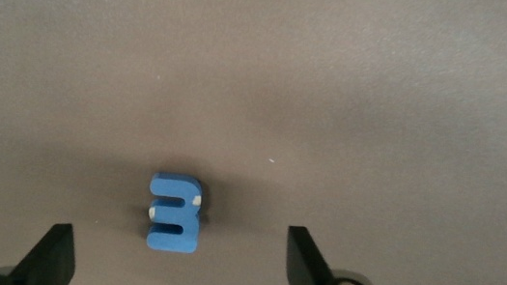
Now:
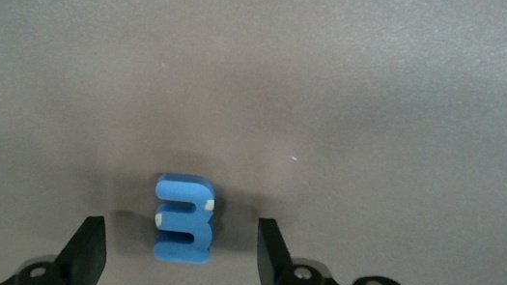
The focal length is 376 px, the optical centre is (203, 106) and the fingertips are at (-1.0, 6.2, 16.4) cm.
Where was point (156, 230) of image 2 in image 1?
[150, 222]
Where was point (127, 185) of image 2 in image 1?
[124, 181]
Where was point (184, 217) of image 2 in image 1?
[175, 211]
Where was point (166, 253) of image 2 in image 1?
[158, 243]
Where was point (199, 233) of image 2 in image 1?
[187, 225]
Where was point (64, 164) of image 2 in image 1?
[68, 163]
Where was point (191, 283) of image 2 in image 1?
[180, 270]
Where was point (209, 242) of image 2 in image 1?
[196, 233]
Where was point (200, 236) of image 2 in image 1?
[188, 227]
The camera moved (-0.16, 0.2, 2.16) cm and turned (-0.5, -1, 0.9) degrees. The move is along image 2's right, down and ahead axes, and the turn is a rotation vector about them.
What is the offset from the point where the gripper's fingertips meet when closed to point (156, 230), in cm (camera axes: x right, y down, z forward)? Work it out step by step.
Same point in image 1: (150, 222)
Lens distortion: small
Corrected for the turn = (150, 222) rotated by (0.5, 1, -0.9) degrees = (159, 219)
Shift in y = 219 − 230 = -11 px
Pixels from centre = 219 − 106 = 113 px
Depth = (focal length × move down − pixels from centre × move ahead) ÷ shift = (376 × 0.2 − 113 × 2.16) ÷ (-11) = (75.2 − 244.08) ÷ (-11) = -168.88 ÷ (-11) = 15.4 cm
Right of the camera = (x − centre x) × depth ÷ focal length = (156 − 203) × 15.4 ÷ 376 = -1.9 cm
Down from the camera = (y − centre y) × depth ÷ focal length = (230 − 106) × 15.4 ÷ 376 = 5.1 cm
From the fingertips = (right, down, depth) − fingertips = (-1.9, 5.1, 15.4) − (-1.0, 6.2, 16.4) = (-0.9, -1.1, -1.0) cm
Between the fingers? maybe
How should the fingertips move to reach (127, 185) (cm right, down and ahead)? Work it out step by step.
Same point in image 1: (124, 181)
Lens distortion: small
Corrected for the turn = (124, 181) rotated by (0.5, 1, -0.9) degrees = (132, 179)
Shift in y = 179 − 185 = -6 px, too small to triangulate
Estimated depth ≈ 15.8 cm
Right of the camera = (x − centre x) × depth ÷ focal length = (127 − 203) × 15.8 ÷ 376 = -3.2 cm
Down from the camera = (y − centre y) × depth ÷ focal length = (185 − 106) × 15.8 ÷ 376 = 3.3 cm
From the fingertips = (right, down, depth) − fingertips = (-3.2, 3.3, 15.8) − (-1.0, 6.2, 16.4) = (-2.2, -2.9, -0.6) cm
Between the fingers? no
